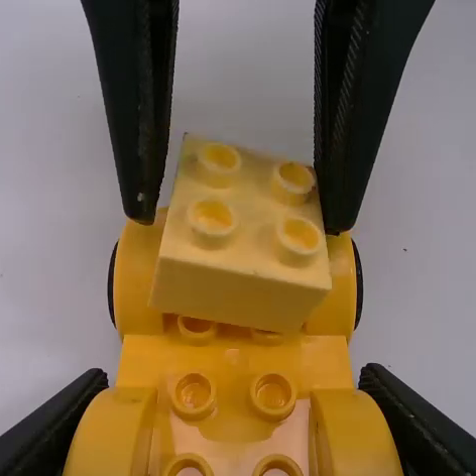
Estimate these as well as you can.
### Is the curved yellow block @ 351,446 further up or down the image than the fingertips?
down

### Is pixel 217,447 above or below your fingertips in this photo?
below

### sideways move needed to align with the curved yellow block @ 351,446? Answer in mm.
right by 20 mm

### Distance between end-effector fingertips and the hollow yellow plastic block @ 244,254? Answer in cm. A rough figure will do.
4 cm

